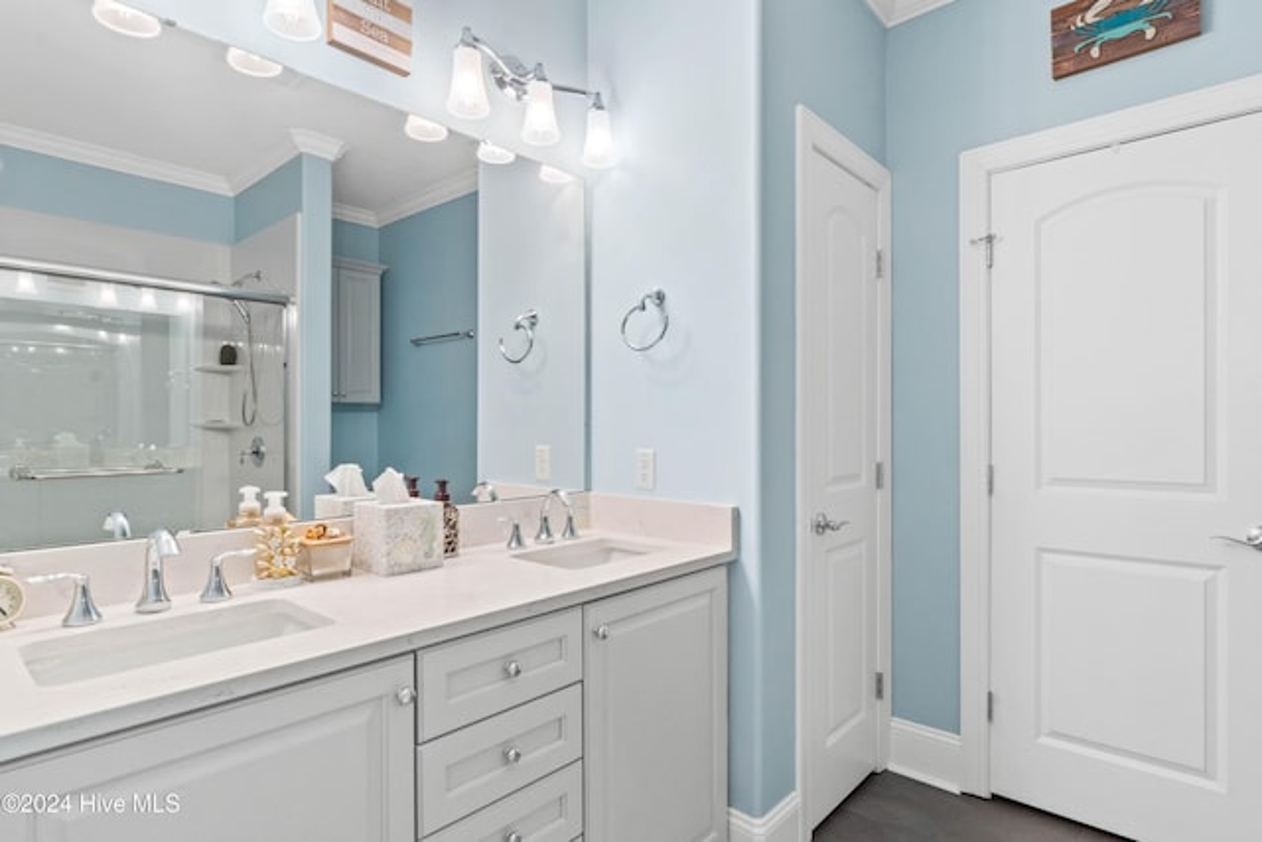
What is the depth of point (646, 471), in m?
2.164
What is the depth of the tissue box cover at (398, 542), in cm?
165.9
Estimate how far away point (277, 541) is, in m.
1.525
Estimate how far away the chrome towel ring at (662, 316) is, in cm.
213.4
